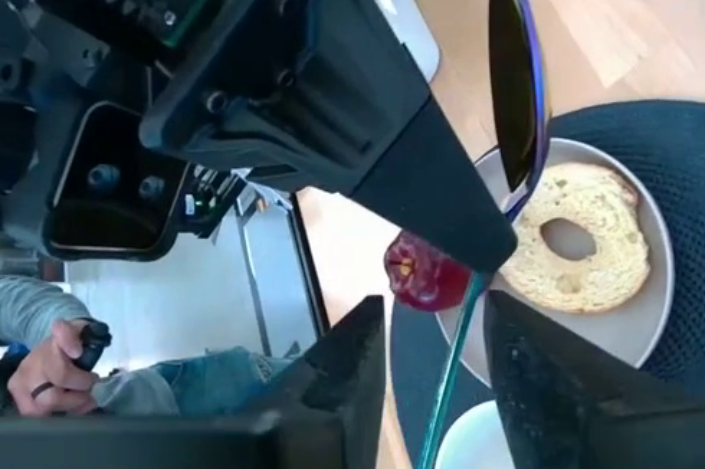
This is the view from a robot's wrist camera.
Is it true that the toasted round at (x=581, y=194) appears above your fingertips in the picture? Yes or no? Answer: Yes.
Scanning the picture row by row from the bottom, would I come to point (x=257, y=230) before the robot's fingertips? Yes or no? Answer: No.
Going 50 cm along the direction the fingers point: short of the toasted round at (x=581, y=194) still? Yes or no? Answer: No.
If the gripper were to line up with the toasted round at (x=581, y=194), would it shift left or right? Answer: Right.
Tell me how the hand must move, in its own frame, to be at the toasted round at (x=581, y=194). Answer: Right 11.9 cm / down 2.5 cm / forward 20.2 cm.
